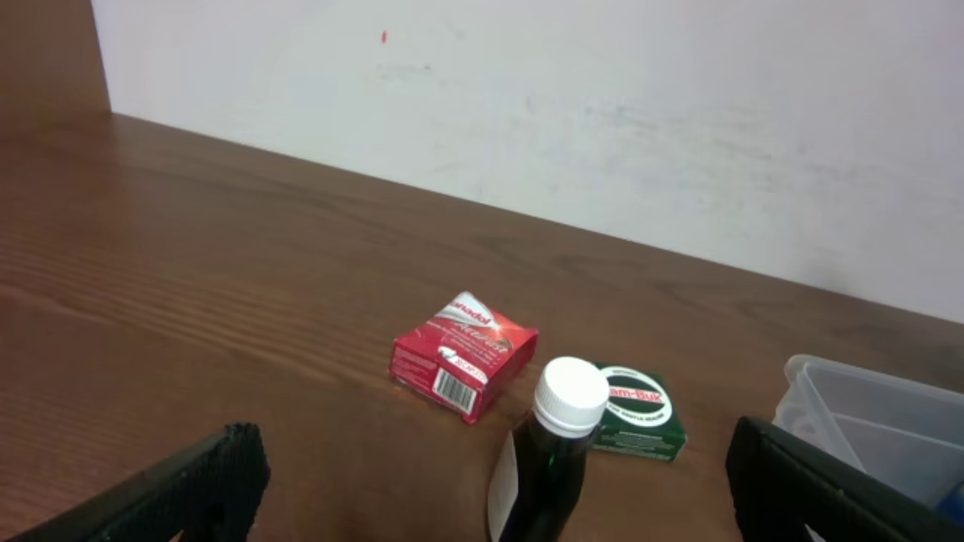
I'm the arm. In my wrist camera, how far is the bottle located at (539, 467) above or below where I'm pointing? Round it. Use a full sentence. Answer: In the eye-in-hand camera, the up/down gap between the gripper's aim and the bottle located at (539, 467) is 10 centimeters down.
Along the tool's pointing axis, how far past the tip is the bottle located at (539, 467)? Round it. Use a full sentence. Answer: Measured along the approach axis, the fingertips are short of the bottle located at (539, 467) by 8 centimeters.
gripper pushed 13 centimeters where it points... still short of the white cap located at (574, 386)? Return a boolean. Answer: false
Estimate how much forward motion is left before the fingertips come level with the green packet located at (640, 426). Round it. Use a full sentence. Answer: Counting only the direction the gripper points, the green packet located at (640, 426) is ahead of the jaw tips by 17 centimeters.
How far ahead of your fingertips is the red box located at (460, 356), counting only the way the gripper faces? Round it. Use a full sentence. Answer: Counting only the direction the gripper points, the red box located at (460, 356) is ahead of the jaw tips by 19 centimeters.
what's the side-to-side gap from the fingers to the green packet located at (640, 426)
Round it. Use a full sentence. Answer: In the left-right direction, the green packet located at (640, 426) is displaced from the claw by 10 centimeters to the right.
